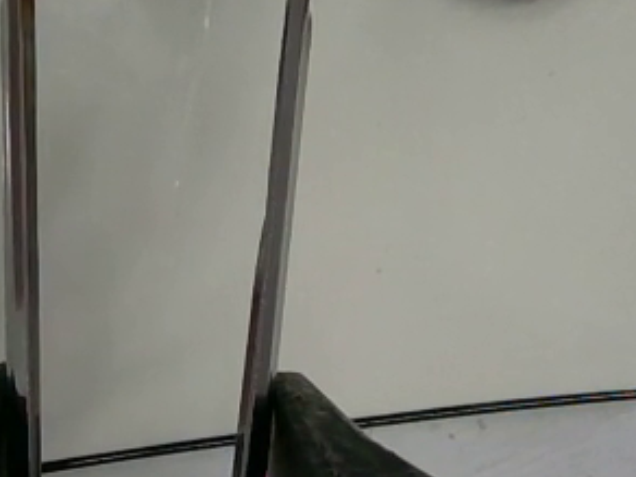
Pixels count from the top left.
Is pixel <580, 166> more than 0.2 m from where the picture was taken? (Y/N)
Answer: Y.
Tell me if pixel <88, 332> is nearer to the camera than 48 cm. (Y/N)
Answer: Y.
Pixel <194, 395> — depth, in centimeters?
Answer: 21.7 cm.
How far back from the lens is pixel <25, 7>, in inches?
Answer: 7.7 in.
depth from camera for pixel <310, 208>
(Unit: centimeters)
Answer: 22.1 cm.
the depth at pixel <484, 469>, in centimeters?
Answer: 25.9 cm.
